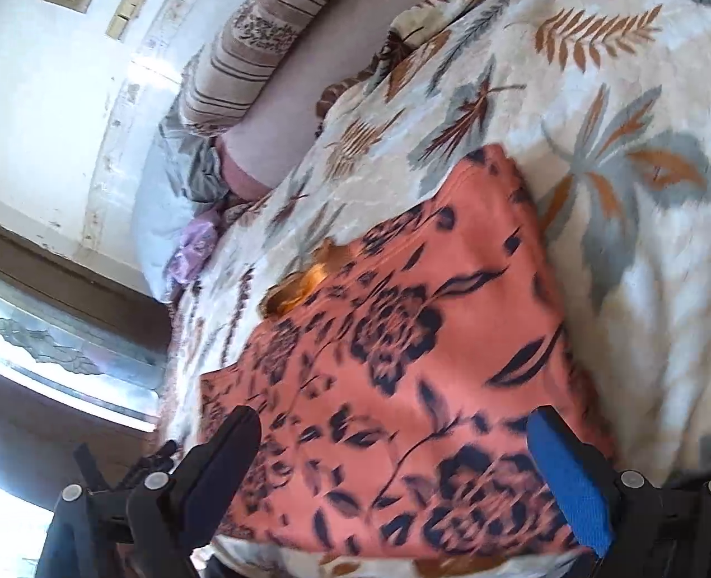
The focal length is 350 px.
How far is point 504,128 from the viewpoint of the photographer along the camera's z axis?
251 millimetres

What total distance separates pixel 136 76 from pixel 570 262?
3.865 ft

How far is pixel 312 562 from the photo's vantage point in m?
0.23

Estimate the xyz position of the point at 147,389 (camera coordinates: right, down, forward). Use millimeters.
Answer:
(-867, 393, 1191)

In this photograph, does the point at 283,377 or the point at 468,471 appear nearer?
the point at 468,471

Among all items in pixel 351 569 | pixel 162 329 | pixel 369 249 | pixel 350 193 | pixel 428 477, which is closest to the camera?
pixel 428 477

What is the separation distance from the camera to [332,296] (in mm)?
312

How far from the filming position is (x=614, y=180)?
0.15 m

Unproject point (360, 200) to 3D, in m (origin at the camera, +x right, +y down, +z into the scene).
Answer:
(0.005, -0.105, 0.402)

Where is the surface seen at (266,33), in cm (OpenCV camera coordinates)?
(-17.3, -46.1, 48.5)

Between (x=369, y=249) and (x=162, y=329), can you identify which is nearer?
(x=369, y=249)

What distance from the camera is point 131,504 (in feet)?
0.18

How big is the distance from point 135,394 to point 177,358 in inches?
19.63

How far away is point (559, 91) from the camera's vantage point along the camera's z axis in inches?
8.42

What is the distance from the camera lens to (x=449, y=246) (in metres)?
0.21

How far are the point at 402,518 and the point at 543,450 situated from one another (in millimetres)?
104

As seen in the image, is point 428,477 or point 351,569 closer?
point 428,477

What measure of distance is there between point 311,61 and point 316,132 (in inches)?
6.24

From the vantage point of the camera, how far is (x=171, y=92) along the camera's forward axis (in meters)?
0.82

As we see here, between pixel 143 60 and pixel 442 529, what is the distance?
1205 mm

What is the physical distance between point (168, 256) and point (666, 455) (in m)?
1.12

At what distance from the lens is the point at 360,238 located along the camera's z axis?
336 mm

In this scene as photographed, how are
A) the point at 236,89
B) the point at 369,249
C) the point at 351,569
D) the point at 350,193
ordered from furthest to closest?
the point at 236,89 → the point at 350,193 → the point at 369,249 → the point at 351,569
